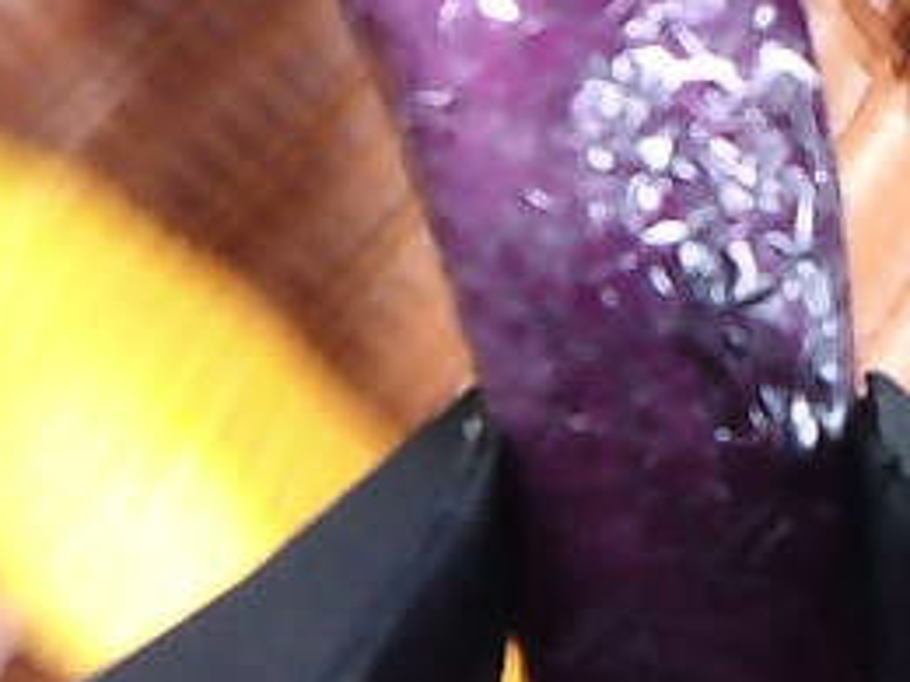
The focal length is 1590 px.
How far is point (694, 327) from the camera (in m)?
0.109
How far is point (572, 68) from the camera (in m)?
0.105
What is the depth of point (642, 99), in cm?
10.6
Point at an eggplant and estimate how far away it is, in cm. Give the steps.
Pixel: (593, 145)
Endpoints: (444, 267), (835, 169)
Apparent size = √((835 − 444)² + (267 − 169)²) = 403 px
Real size ≈ 2.9 cm
Depth = focal length × real size ÷ apparent size = 1590 × 2.9 ÷ 403 = 11.4 cm
